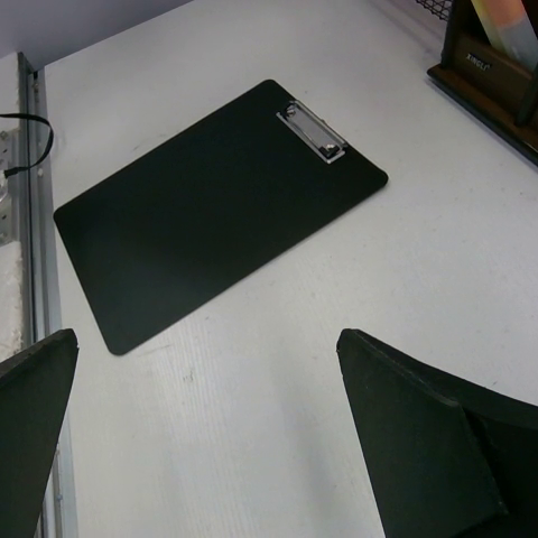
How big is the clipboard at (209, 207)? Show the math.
Actual size ≈ 30.6 cm
Edges: (82, 287), (333, 131)
Size in the image = sqrt((333 - 82)^2 + (287 - 131)^2) = 296 px
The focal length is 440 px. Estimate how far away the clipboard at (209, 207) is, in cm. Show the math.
Distance from the camera = focal length * actual size / size in the image = 440 * 30.6 / 296 = 45.5 cm
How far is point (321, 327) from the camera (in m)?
0.36
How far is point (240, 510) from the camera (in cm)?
31.5
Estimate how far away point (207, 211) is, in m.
0.46
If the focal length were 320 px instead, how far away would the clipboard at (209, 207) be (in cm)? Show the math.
Distance from the camera = focal length * actual size / size in the image = 320 * 30.6 / 296 = 33.1 cm
